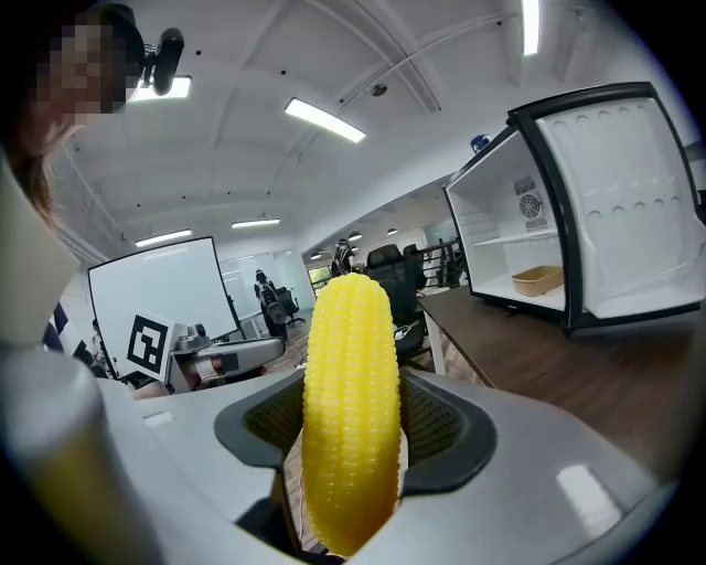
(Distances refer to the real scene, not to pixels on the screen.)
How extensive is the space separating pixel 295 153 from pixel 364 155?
152.4 centimetres

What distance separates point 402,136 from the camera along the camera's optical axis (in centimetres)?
253.8

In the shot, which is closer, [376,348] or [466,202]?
[376,348]

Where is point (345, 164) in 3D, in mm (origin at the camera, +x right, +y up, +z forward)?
(-168, 2876, 3519)

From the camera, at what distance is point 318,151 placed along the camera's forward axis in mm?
3100

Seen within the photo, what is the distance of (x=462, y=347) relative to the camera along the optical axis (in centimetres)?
37.1

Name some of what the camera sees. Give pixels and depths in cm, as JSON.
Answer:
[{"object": "cob", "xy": [349, 396], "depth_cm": 7.9}]

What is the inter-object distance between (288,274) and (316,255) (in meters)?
1.12

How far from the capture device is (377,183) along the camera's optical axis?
3.27 metres

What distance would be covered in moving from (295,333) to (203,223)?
395.4 cm

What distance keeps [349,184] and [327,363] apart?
4349mm

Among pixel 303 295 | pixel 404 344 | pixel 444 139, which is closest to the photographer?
pixel 404 344

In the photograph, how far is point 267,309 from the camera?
10.946 ft

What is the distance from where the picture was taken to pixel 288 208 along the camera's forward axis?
4880 mm

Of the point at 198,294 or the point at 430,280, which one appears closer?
the point at 198,294

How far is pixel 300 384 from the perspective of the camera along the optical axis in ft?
0.28

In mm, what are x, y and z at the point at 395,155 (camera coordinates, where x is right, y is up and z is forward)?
(854, 2583, 2792)

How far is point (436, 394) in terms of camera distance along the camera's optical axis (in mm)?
65
